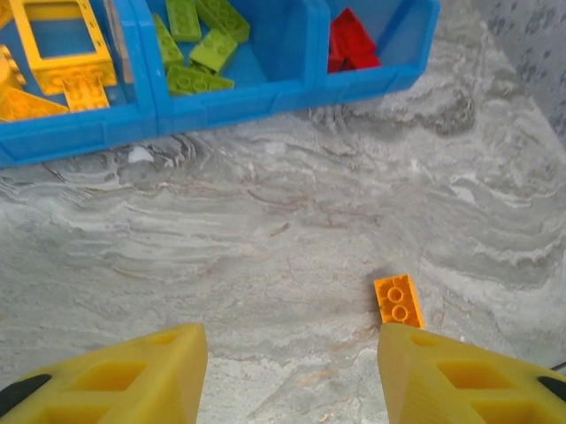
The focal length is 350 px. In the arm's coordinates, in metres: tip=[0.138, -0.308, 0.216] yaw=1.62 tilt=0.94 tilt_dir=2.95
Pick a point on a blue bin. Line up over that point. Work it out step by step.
Blue bin: at (247, 97)
Going straight down, the gripper lands at: (211, 366)
Error right in the image ≈ 0.005 m
Error up in the image ≈ 0.224 m
Image right, in the arm's axes = (cos(yaw), sin(yaw)) = (cos(1.62), sin(1.62)) = (-0.049, 0.999)
Image up, in the arm's axes = (-sin(yaw), cos(yaw)) = (-0.999, -0.049)
Move = error right × image right + error up × image up = 0.005 × (-0.049, 0.999) + 0.224 × (-0.999, -0.049) = (-0.224, -0.006) m
Goal = tip + move = (0.138, -0.308) + (-0.224, -0.006) = (-0.086, -0.314) m
Length of the move = √((-0.224)² + (-0.006)²) = 0.224 m
Already lined up (within 0.02 m)? 0.224 ≥ 0.02, so no
